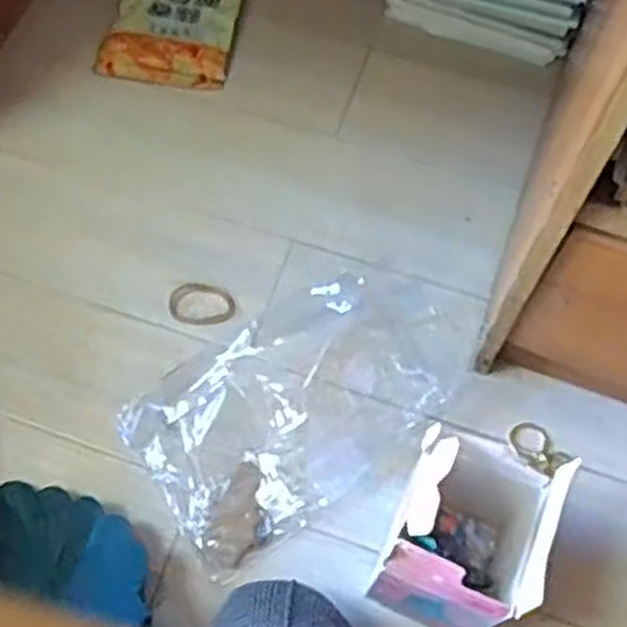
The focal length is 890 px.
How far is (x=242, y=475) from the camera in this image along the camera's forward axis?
773mm

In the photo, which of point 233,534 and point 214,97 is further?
point 214,97

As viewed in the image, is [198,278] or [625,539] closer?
[625,539]

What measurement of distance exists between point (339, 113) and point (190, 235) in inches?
8.07

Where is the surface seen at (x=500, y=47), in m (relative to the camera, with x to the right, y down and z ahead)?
(0.202, -0.290, 0.981)

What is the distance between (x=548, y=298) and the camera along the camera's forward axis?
683 mm

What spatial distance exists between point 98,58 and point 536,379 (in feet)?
1.875

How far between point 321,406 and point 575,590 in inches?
10.01

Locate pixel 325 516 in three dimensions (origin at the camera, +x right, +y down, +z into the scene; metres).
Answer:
(0.010, 0.174, 0.770)

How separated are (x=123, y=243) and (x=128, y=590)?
35.2cm

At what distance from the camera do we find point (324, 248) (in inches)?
35.02

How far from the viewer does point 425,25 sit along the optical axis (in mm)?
975

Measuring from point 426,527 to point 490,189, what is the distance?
0.458 meters

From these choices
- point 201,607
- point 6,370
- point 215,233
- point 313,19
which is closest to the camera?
point 201,607

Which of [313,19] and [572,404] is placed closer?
[572,404]

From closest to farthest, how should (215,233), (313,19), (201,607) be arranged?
(201,607) < (215,233) < (313,19)

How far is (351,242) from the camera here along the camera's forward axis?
893 millimetres

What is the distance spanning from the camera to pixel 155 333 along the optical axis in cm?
83.8

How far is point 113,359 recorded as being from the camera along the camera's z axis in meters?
0.824

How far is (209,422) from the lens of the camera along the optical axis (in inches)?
30.74

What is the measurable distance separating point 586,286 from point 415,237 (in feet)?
0.877

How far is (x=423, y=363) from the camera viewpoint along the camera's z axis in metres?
0.824

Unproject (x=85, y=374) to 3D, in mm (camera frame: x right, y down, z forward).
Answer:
(-211, 57, 813)
